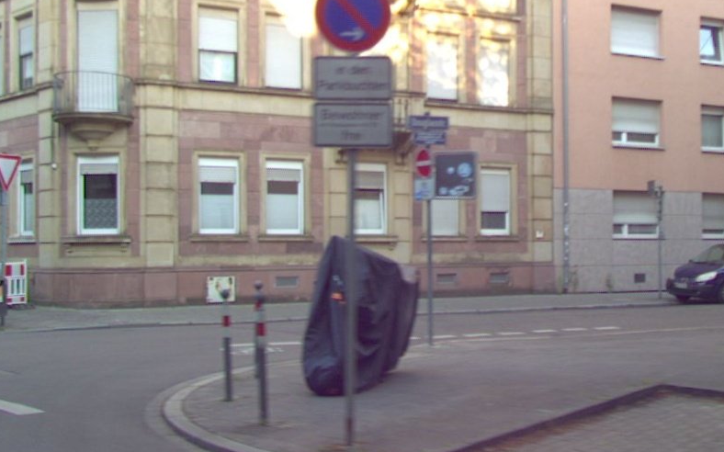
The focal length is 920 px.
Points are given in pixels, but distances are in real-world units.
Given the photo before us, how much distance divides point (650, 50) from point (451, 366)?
1987 cm

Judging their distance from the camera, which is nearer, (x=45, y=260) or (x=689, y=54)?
(x=45, y=260)

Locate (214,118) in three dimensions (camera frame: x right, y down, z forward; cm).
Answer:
(-352, -252, 2232)

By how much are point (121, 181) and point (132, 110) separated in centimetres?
163

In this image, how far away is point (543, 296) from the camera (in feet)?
83.9

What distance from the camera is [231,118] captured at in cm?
2247

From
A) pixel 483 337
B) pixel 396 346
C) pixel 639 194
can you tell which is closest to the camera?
pixel 396 346

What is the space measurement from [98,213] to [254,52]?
530cm

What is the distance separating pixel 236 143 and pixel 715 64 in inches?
632

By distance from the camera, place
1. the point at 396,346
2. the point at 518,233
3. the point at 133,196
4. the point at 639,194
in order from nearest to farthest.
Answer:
the point at 396,346 < the point at 133,196 < the point at 518,233 < the point at 639,194

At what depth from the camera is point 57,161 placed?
2179 cm

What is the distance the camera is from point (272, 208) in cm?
2309

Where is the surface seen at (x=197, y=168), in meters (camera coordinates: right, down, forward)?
(-3.91, -1.33, 22.19)

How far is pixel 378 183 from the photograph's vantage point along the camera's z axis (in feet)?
78.6

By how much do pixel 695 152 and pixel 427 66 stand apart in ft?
31.1

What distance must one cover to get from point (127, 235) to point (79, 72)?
3.89 m

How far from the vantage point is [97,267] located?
2126 centimetres

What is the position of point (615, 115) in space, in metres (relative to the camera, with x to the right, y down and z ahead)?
(7.67, -3.23, 27.30)

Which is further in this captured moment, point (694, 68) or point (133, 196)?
point (694, 68)

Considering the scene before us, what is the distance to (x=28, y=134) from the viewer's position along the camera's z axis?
75.1ft

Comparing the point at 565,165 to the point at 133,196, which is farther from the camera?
the point at 565,165

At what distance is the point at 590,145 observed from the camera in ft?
87.2

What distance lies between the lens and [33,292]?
22059 millimetres
